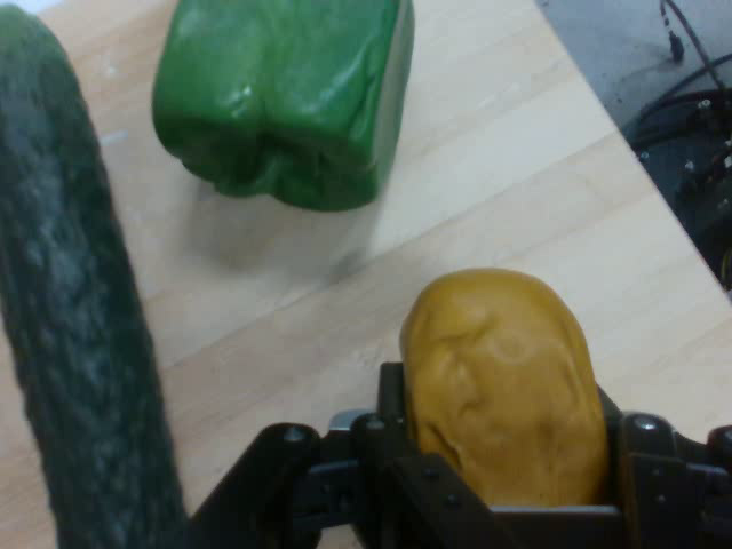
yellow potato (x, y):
502,378
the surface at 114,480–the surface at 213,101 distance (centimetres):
10
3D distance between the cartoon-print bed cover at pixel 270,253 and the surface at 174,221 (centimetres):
not in frame
